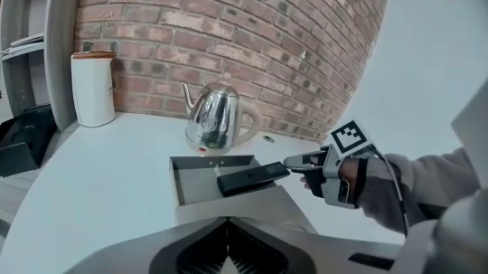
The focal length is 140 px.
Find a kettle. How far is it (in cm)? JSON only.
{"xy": [214, 117], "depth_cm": 33.7}
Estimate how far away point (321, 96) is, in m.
0.60
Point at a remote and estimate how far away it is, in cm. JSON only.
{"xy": [244, 181], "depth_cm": 28.9}
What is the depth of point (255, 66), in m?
0.45
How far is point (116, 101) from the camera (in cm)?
40.1
